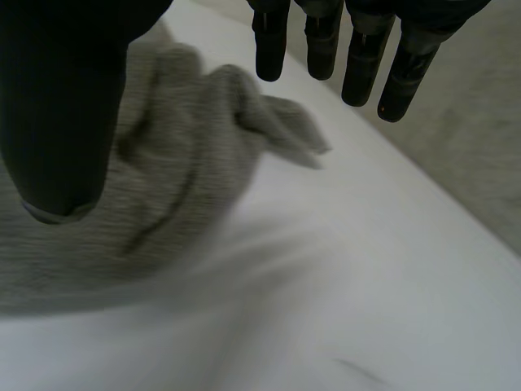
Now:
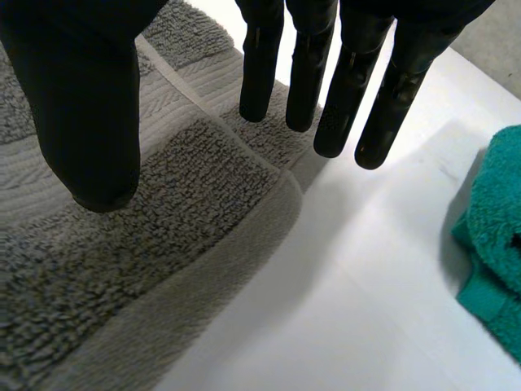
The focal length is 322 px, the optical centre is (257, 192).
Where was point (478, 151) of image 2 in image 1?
out of view
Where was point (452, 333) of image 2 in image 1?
out of view
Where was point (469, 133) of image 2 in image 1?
out of view
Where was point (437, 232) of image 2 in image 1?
out of view
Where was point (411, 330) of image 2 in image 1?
out of view
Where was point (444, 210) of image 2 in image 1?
out of view
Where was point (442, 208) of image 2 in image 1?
out of view
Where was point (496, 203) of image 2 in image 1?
out of view
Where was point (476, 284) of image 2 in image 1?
out of view
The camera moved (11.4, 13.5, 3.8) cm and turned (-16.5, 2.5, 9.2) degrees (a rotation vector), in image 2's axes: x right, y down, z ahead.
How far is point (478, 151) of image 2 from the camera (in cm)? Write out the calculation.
Same point in image 1: out of view, so can't triangulate
Estimated depth ≈ 30.6 cm
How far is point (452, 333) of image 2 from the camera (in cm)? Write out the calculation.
Same point in image 1: out of view, so can't triangulate
Estimated depth ≈ 16.2 cm
